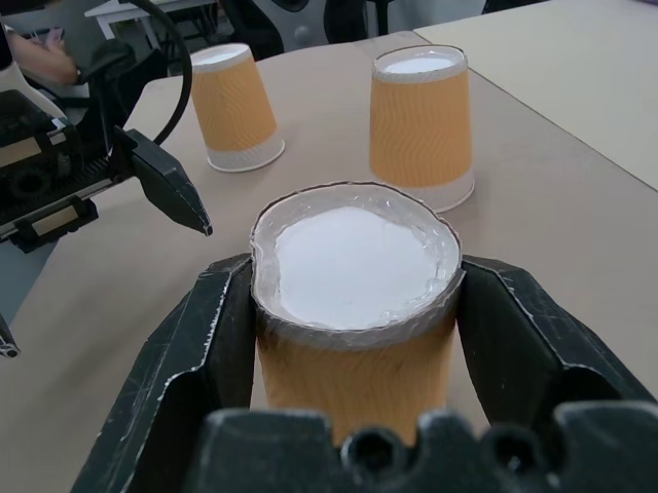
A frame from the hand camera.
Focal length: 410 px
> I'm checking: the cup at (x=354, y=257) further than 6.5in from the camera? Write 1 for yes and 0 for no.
0
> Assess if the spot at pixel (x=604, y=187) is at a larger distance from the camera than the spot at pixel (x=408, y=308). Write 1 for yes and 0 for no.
1
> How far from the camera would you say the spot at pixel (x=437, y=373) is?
3.9in.
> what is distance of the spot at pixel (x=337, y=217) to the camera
4.5in.
